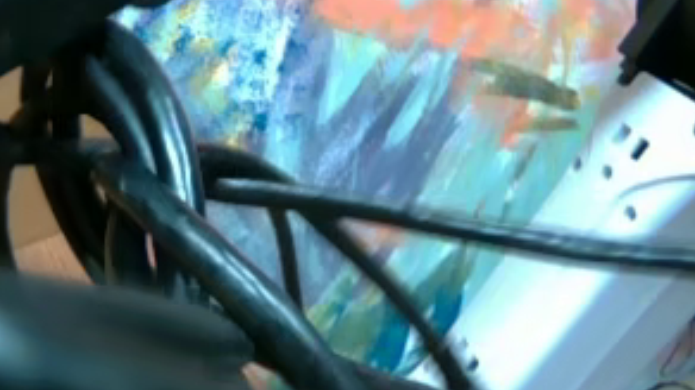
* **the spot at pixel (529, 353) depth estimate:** 304 millimetres
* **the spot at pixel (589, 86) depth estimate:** 1257 millimetres
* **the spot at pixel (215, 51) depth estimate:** 852 millimetres
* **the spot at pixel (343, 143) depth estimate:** 1017 millimetres
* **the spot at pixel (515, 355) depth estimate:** 309 millimetres
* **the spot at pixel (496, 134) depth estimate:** 1181 millimetres
